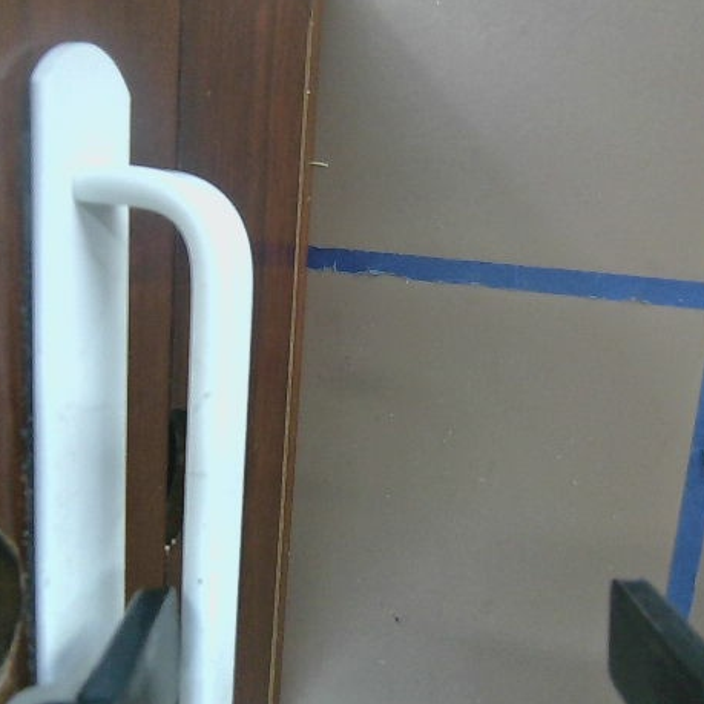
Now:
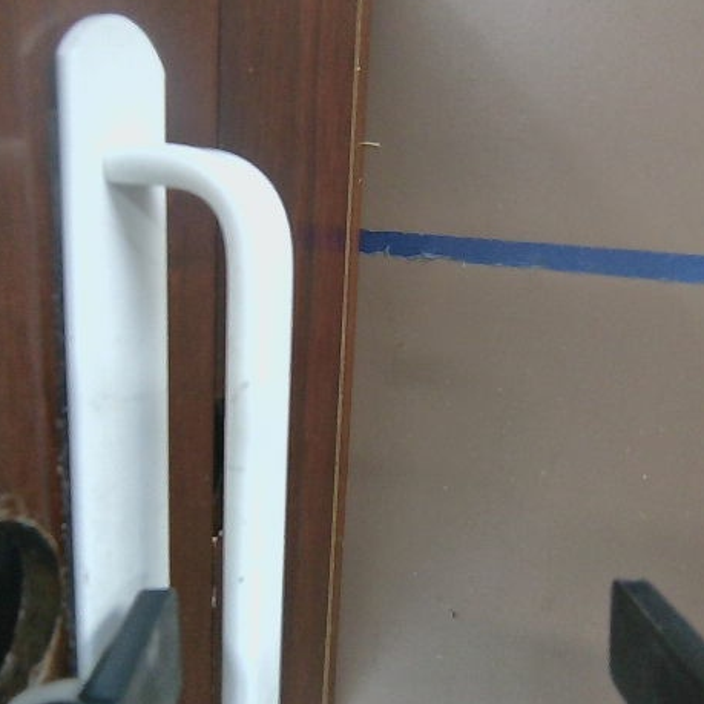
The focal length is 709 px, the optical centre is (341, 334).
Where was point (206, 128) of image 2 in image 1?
[166, 149]
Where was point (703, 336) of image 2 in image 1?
[627, 351]
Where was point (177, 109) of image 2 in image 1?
[140, 132]
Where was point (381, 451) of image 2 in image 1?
[326, 461]
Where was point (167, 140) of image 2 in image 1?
[131, 161]
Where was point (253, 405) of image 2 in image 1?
[215, 415]
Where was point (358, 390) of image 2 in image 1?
[305, 401]
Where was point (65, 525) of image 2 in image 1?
[27, 532]
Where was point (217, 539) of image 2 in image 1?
[169, 547]
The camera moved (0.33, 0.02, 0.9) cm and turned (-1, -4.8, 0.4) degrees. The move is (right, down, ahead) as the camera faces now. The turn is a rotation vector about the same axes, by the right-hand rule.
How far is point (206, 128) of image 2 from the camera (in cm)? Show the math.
In image 1: (166, 149)
Lens distortion: small
Corrected for the turn = (166, 149) rotated by (1, 4.8, -0.4) degrees = (226, 140)
Parallax in x = 226 - 206 = 20 px
Pixels from centre = 226 - 341 = -115 px
Depth = (focal length * move right - pixels from centre * move ahead) / parallax = (709 * 0.33 - (-115) * 0.9) / 20 = (233.97 - (-103.5)) / 20 = 337.47 / 20 = 16.9 cm
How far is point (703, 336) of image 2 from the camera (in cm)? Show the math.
In image 1: (627, 351)
Lens distortion: small
Corrected for the turn = (627, 351) rotated by (1, 4.8, -0.4) degrees = (699, 337)
Parallax in x = 699 - 703 = -4 px, too small to triangulate
Depth by eye ~ 24.7 cm
